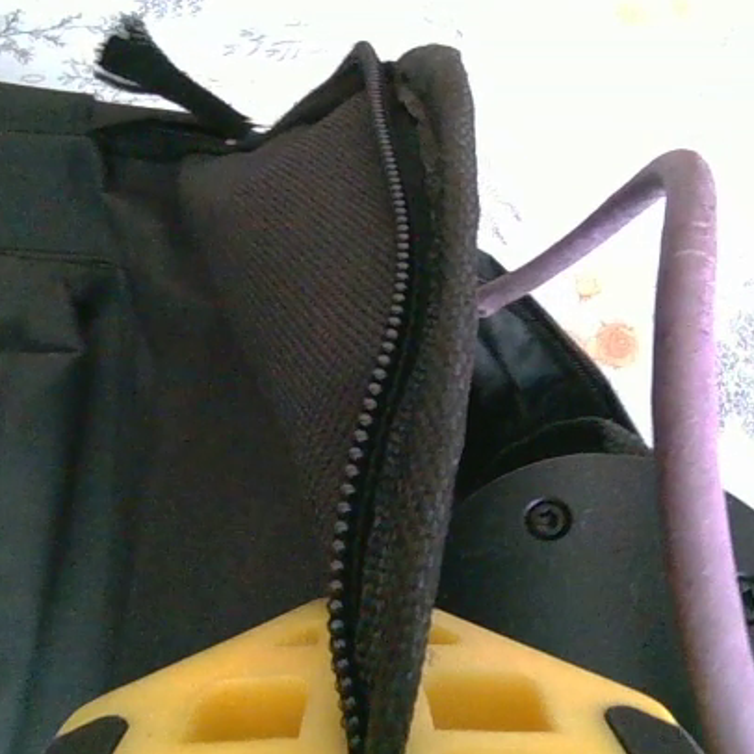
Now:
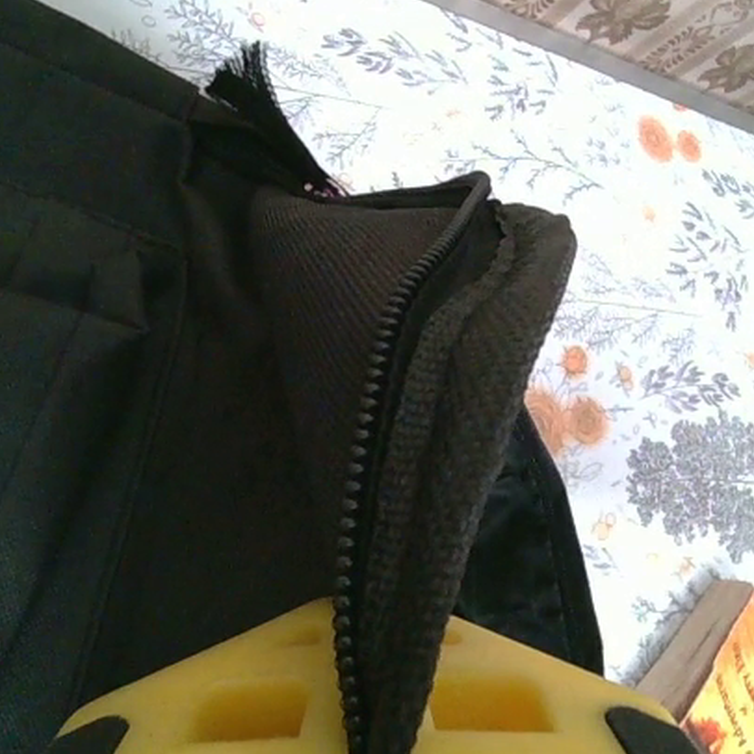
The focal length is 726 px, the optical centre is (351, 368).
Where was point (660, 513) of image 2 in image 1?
[735, 418]
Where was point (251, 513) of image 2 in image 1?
[201, 544]
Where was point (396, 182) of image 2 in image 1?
hidden
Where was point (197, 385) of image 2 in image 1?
[136, 430]
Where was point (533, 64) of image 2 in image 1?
out of view
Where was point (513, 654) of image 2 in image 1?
on the gripper
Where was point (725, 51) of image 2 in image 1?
out of view
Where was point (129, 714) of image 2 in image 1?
on the gripper
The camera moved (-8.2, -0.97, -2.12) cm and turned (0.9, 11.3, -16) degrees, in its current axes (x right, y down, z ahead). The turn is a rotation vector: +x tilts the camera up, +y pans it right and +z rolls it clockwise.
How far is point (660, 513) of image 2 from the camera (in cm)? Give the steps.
In image 1: (735, 418)
Lens distortion: small
Without the rotation = (735, 418) rotated by (-0.9, -11.3, 16) degrees = (542, 503)
Shift in x = 542 - 660 = -118 px
Pixels from centre = 542 - 351 = 191 px
Depth = (focal length * move right - pixels from centre * move ahead) / shift = (726 * (-8.2) - 191 * (-2.12)) / (-118) = (-5953.2 - (-404.92)) / (-118) = -5548.28 / (-118) = 47.0 cm
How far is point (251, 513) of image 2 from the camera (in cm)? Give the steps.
In image 1: (201, 544)
Lens distortion: small
Without the rotation = (201, 544) rotated by (-0.9, -11.3, 16) degrees = (-5, 496)
Shift in x = -5 - 251 = -256 px
Pixels from centre = -5 - 351 = -356 px
Depth = (focal length * move right - pixels from centre * move ahead) / shift = (726 * (-8.2) - (-356) * (-2.12)) / (-256) = (-5953.2 - 754.72) / (-256) = -6707.92 / (-256) = 26.2 cm
